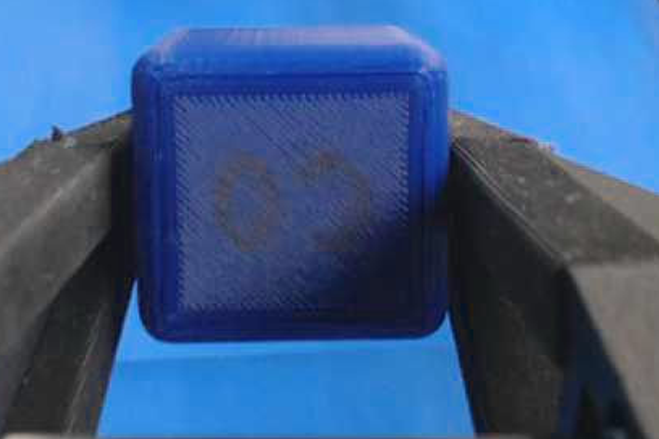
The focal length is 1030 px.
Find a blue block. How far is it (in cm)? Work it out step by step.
Pixel: (294, 146)
Endpoints: (136, 186), (444, 180)
Apparent size = √((444 − 136)² + (186 − 180)²) = 308 px
True size ≈ 3.9 cm
Distance from the camera = focal length × true size ÷ apparent size = 1030 × 3.9 ÷ 308 = 13.0 cm
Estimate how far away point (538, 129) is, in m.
0.540
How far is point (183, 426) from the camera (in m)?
0.423
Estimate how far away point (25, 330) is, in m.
0.101
